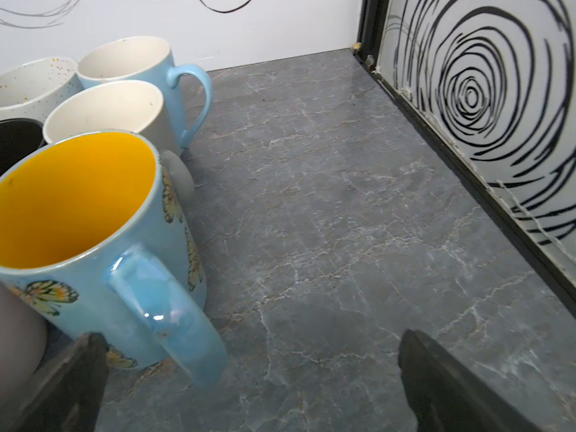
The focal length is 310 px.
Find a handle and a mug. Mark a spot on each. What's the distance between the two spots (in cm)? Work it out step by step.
Handle: pixel (141, 279), depth ≈ 12.0 cm
Mug: pixel (98, 207), depth ≈ 19.8 cm
Offset in the image plane ≈ 5.9 cm
Depth offset = 19.8 − 12.0 = 7.8 cm
Distance = √(offset in the image plane² + depth offset²) = √(5.9² + 7.8²) = 9.8 cm
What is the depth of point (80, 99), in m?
0.229
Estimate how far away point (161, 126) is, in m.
0.209
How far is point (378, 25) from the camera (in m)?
0.465
